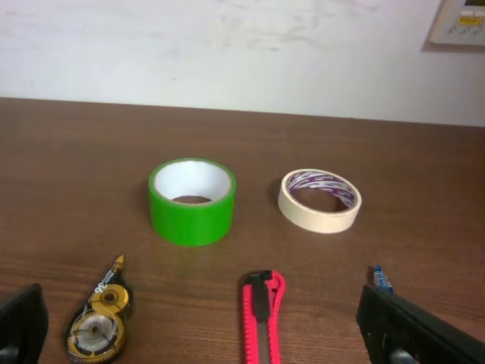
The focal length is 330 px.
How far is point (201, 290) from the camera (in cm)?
28.9
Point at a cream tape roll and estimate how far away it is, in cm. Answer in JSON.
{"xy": [321, 221], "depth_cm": 34.8}
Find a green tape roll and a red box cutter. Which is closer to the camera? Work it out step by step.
Green tape roll: pixel (191, 223), depth ≈ 31.4 cm
Red box cutter: pixel (263, 289), depth ≈ 28.0 cm
Comparison: 28.0 < 31.4
Closer: red box cutter
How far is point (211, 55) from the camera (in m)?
0.562
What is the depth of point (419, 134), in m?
0.569
